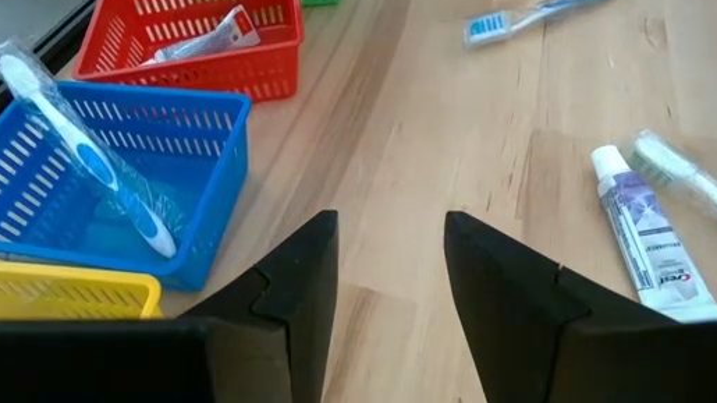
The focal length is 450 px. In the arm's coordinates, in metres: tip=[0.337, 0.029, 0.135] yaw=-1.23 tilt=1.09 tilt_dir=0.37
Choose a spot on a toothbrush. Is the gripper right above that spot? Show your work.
Toothbrush: pixel (87, 152)
Where the gripper would land: (392, 396)
Offset right in the picture: about -0.173 m
Offset up in the picture: about 0.120 m
Picture right, in the arm's axes = (cos(yaw), sin(yaw)) = (cos(-1.23), sin(-1.23)) = (0.334, -0.942)
Picture up, in the arm's axes = (-sin(yaw), cos(yaw)) = (0.942, 0.334)
Move = offset right * picture right + offset up * picture up = -0.173 * (0.334, -0.942) + 0.120 * (0.942, 0.334) = (0.055, 0.203) m
Target = tip + move = (0.337, 0.029) + (0.055, 0.203) = (0.392, 0.232) m
Length of the move = sqrt(0.055^2 + 0.203^2) = 0.210 m
Lined up (within 0.02 m)? 0.210 >= 0.02, so no
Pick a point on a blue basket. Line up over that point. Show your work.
Blue basket: pixel (66, 211)
Where the gripper would land: (392, 396)
Offset right in the picture: about -0.206 m
Offset up in the picture: about 0.110 m
Picture right, in the arm's axes = (cos(yaw), sin(yaw)) = (cos(-1.23), sin(-1.23)) = (0.334, -0.942)
Picture up, in the arm's axes = (-sin(yaw), cos(yaw)) = (0.942, 0.334)
Move = offset right * picture right + offset up * picture up = -0.206 * (0.334, -0.942) + 0.110 * (0.942, 0.334) = (0.035, 0.231) m
Target = tip + move = (0.337, 0.029) + (0.035, 0.231) = (0.372, 0.260) m
Length of the move = sqrt(0.035^2 + 0.231^2) = 0.234 m
Lined up to begin with (within 0.02 m)? 0.234 >= 0.02, so no
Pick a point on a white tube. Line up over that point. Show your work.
White tube: pixel (205, 38)
Where the gripper would land: (392, 396)
Offset right in the picture: about -0.133 m
Offset up in the picture: about 0.247 m
Picture right, in the arm's axes = (cos(yaw), sin(yaw)) = (cos(-1.23), sin(-1.23)) = (0.334, -0.942)
Picture up, in the arm's axes = (-sin(yaw), cos(yaw)) = (0.942, 0.334)
Move = offset right * picture right + offset up * picture up = -0.133 * (0.334, -0.942) + 0.247 * (0.942, 0.334) = (0.188, 0.208) m
Target = tip + move = (0.337, 0.029) + (0.188, 0.208) = (0.525, 0.237) m
Length of the move = sqrt(0.188^2 + 0.208^2) = 0.280 m
Lined up to begin with (within 0.02 m)? 0.280 >= 0.02, so no
